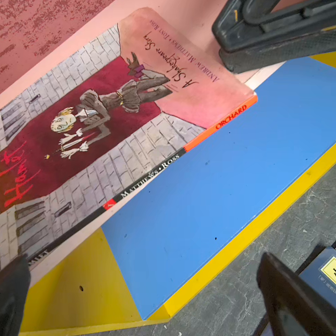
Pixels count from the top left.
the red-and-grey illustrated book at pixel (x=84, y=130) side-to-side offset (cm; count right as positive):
-4
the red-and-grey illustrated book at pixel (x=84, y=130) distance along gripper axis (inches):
3
